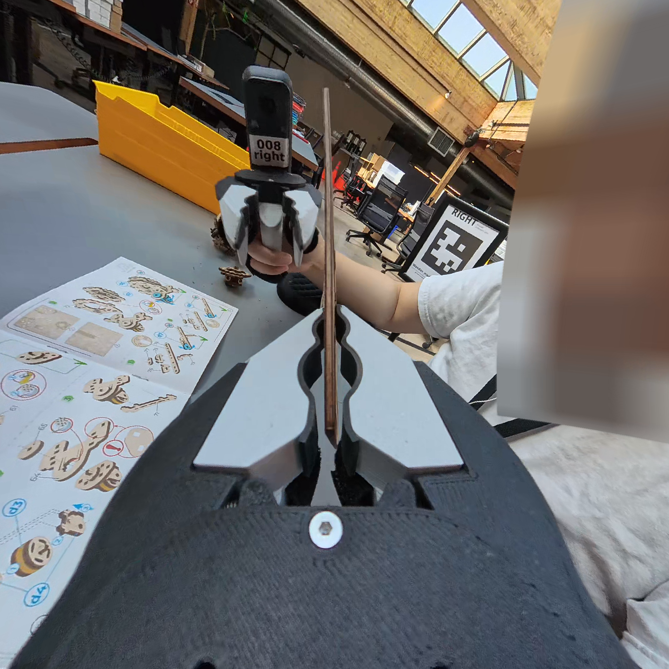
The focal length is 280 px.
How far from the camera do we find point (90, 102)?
9.858 feet

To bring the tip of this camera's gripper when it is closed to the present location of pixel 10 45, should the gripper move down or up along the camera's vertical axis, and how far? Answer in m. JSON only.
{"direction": "up", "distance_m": 2.028}

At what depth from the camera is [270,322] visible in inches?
15.28

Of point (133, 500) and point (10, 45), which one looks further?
point (10, 45)

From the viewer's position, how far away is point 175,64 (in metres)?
4.009

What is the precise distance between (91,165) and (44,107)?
0.710 ft

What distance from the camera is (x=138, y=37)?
3.031 m

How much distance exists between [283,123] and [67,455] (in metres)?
0.319

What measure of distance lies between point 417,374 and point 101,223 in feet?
1.451

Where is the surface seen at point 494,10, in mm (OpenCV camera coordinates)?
(1820, -3674, 3184)

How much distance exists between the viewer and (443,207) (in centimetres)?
93.7

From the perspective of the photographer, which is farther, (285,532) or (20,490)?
(20,490)

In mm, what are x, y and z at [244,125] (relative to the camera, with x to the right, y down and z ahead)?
(-476, -1099, 1479)

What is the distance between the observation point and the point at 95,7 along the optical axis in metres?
2.133

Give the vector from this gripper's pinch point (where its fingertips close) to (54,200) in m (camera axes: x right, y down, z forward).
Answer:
(-0.339, -0.148, 0.188)

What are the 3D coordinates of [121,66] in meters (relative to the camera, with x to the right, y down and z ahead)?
(-2.273, -2.857, 2.994)

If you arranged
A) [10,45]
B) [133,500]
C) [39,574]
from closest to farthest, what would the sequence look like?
[133,500]
[39,574]
[10,45]

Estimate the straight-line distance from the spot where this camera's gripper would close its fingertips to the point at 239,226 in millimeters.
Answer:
109

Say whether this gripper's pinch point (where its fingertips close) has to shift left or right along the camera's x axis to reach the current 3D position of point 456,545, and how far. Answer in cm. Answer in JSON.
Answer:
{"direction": "right", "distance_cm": 2.2}

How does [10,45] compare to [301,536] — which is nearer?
[301,536]

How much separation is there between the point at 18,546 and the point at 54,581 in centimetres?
2.4

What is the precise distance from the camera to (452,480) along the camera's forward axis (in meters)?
0.062

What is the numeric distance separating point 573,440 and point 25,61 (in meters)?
3.843

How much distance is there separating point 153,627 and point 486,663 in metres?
0.046

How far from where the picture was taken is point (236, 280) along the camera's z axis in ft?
1.289

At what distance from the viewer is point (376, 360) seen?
0.097 metres

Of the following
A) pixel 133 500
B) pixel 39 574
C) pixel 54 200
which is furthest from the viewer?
pixel 54 200
